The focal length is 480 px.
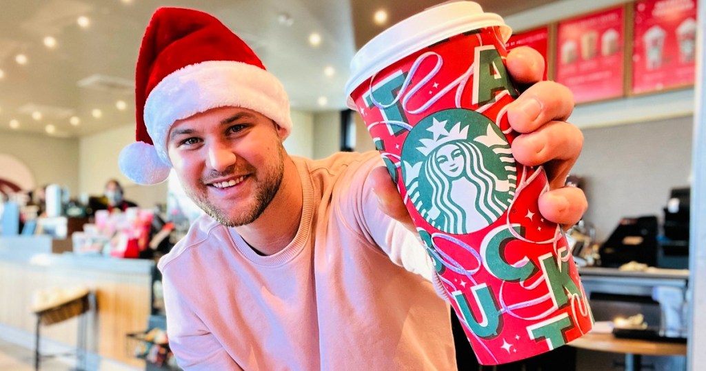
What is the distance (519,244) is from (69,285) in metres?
4.57

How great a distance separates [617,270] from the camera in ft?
7.82

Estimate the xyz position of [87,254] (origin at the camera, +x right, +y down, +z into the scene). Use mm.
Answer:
(-2113, 545, 3828)

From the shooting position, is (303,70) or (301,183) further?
(303,70)

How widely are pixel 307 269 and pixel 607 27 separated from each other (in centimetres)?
341

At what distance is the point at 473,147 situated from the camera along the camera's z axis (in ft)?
1.47

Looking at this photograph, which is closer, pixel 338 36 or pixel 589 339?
pixel 589 339

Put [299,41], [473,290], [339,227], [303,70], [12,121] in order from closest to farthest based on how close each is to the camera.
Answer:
[473,290], [339,227], [299,41], [303,70], [12,121]

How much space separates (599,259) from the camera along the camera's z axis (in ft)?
8.67

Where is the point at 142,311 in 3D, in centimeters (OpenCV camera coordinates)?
(-152, 91, 346)

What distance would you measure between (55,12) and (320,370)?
15.5 ft

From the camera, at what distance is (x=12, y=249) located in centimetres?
501

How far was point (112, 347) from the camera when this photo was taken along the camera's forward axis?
12.0ft

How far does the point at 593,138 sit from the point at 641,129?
0.31 metres

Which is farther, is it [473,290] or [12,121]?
[12,121]

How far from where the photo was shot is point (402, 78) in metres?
0.46

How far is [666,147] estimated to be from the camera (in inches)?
126

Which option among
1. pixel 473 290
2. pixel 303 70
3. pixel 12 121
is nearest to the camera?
pixel 473 290

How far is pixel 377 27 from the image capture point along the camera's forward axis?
4.59m

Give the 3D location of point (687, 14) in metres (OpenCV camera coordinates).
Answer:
(2.09, -1.07, 3.01)

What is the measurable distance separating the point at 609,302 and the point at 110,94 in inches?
269

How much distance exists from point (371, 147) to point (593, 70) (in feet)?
8.89

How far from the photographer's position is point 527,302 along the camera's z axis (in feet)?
1.48
